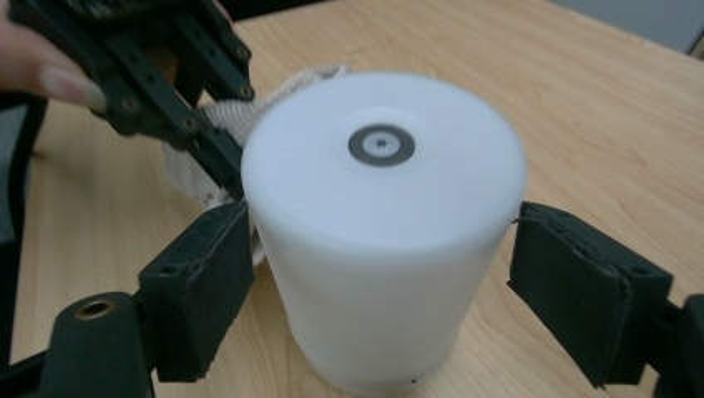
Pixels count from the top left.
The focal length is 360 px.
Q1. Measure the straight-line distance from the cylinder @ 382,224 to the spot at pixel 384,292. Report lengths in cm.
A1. 1.9

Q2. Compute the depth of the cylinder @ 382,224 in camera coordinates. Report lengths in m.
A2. 0.087

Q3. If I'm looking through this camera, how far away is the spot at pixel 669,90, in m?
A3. 0.324

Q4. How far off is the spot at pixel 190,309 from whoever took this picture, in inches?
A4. 2.5

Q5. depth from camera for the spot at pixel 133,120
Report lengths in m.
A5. 0.141

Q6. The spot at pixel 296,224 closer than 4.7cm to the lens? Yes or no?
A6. No

